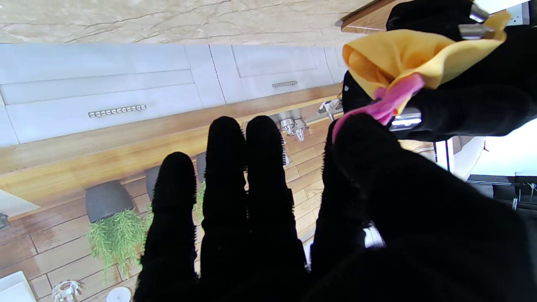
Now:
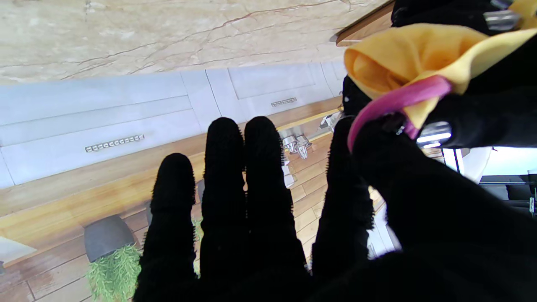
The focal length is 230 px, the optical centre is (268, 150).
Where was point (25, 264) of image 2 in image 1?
[29, 220]
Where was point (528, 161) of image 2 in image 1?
[516, 163]
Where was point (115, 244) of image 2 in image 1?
[115, 207]
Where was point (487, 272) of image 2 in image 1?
on the gripper
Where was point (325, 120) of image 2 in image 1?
[324, 105]
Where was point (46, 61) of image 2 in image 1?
[54, 22]
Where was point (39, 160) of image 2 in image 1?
[43, 122]
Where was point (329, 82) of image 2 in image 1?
[331, 67]
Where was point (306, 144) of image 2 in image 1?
[304, 128]
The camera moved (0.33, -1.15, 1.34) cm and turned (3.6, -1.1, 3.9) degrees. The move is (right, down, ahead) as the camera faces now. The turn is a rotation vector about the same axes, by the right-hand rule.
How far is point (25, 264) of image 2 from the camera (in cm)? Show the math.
Match in image 1: (29, 220)
Lens distortion: too large to triangulate
Depth by eye ≈ 27.6 cm
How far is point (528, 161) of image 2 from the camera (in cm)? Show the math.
Match in image 1: (516, 163)
Lens distortion: too large to triangulate
Depth by eye ≈ 252.8 cm
